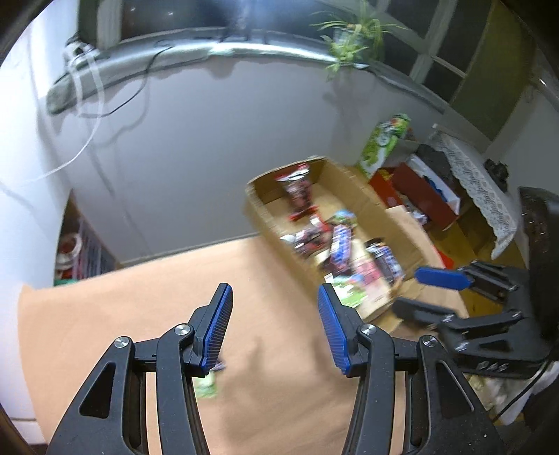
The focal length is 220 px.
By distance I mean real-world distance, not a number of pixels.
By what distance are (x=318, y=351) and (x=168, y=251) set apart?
0.869 meters

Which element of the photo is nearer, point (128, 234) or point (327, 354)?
point (327, 354)

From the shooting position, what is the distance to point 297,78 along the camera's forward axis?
470mm

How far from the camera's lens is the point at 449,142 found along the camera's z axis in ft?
2.666

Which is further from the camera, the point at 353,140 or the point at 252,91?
the point at 353,140

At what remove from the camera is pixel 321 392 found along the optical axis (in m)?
0.203

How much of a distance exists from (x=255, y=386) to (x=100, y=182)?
0.658 metres

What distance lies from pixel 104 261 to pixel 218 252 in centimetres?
72.5

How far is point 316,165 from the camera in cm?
34.9

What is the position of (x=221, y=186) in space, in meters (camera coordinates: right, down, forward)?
(-0.186, -0.160, 0.715)

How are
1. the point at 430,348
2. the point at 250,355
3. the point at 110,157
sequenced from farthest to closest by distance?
the point at 110,157, the point at 250,355, the point at 430,348

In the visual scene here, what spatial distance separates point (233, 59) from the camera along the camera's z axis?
14.71 inches

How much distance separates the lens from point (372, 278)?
0.254 metres

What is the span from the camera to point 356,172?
2.856 ft

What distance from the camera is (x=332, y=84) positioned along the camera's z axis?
20.35 inches

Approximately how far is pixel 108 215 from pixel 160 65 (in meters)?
0.524

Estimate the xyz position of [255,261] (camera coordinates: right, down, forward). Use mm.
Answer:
(-27, 38, 285)
